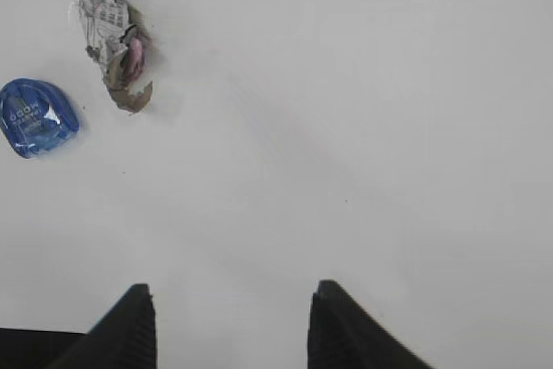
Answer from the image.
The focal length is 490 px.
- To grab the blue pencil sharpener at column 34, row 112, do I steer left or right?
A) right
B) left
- B
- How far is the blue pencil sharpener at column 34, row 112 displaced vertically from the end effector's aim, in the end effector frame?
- 0.3 cm up
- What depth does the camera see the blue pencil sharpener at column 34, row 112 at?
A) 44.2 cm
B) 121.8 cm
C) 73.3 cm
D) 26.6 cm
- D
